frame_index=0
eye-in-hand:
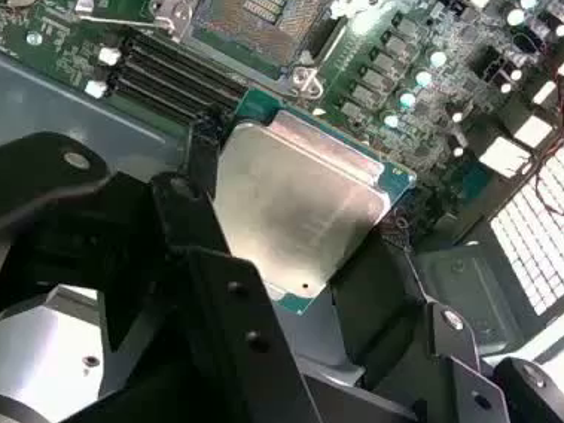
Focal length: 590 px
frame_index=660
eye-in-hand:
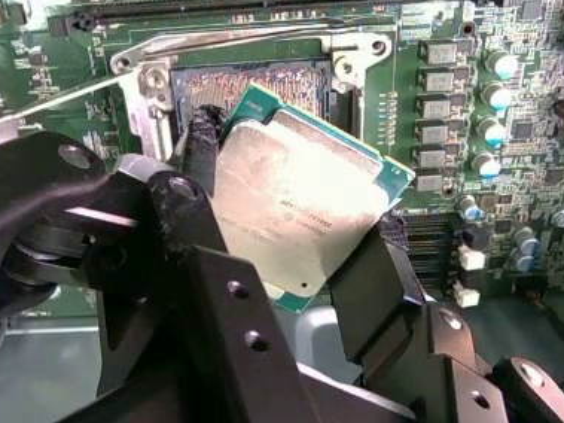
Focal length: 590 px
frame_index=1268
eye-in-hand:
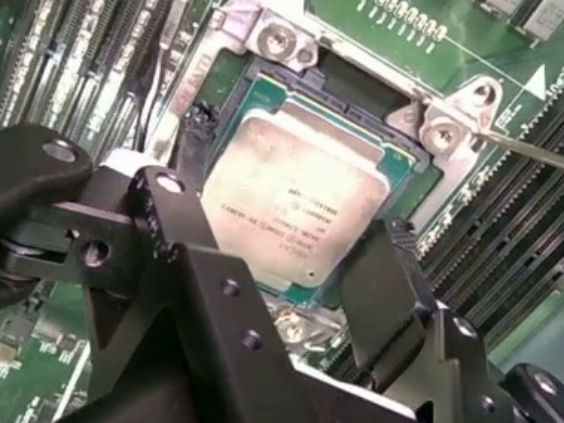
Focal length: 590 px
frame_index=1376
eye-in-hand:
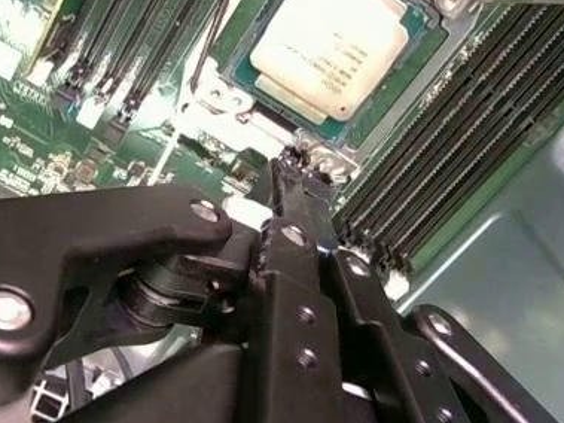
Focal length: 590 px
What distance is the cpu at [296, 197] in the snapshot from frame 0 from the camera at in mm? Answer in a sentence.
I'd say 147 millimetres.
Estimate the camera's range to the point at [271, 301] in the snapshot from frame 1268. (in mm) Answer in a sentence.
I'd estimate 169 millimetres.
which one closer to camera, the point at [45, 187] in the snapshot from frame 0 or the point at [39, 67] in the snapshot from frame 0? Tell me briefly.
The point at [45, 187] in the snapshot from frame 0.
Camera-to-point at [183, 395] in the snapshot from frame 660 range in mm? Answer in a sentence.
I'd say 75 millimetres.
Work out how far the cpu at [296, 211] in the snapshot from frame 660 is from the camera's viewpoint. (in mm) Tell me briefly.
144 millimetres.
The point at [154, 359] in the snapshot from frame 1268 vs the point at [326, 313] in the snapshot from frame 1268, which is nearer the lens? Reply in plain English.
Looks like the point at [154, 359] in the snapshot from frame 1268.
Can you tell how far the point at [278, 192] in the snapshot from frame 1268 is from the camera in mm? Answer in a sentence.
That's 150 millimetres.
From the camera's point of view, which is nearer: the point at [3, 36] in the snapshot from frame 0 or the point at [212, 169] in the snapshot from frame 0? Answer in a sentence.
The point at [212, 169] in the snapshot from frame 0 is nearer the lens.
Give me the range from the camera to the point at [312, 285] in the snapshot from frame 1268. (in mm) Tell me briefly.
Depth: 167 millimetres.
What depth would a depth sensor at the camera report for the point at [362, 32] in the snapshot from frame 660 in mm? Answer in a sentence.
I'd estimate 214 millimetres.
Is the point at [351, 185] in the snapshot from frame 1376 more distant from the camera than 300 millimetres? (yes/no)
No
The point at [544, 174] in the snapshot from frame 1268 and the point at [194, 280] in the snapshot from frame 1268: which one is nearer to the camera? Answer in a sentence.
I'd say the point at [194, 280] in the snapshot from frame 1268.
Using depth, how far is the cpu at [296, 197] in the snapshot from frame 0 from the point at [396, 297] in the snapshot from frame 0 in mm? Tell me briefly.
Roughly 35 millimetres.
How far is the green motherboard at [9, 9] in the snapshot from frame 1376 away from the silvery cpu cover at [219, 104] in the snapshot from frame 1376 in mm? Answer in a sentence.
My estimate is 78 millimetres.
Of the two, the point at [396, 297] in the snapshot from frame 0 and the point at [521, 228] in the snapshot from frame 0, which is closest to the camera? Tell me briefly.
Closer: the point at [396, 297] in the snapshot from frame 0
